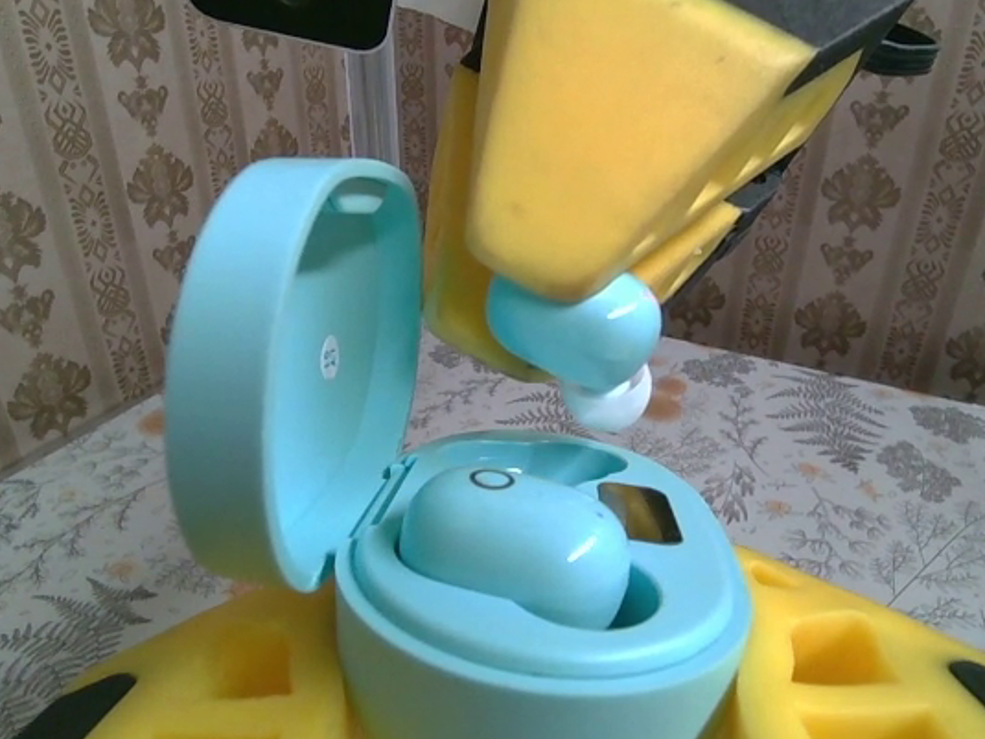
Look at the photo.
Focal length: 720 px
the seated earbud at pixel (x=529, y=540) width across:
0.4in
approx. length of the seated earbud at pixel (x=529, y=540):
0.8in
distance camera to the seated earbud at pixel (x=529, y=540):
2.3in
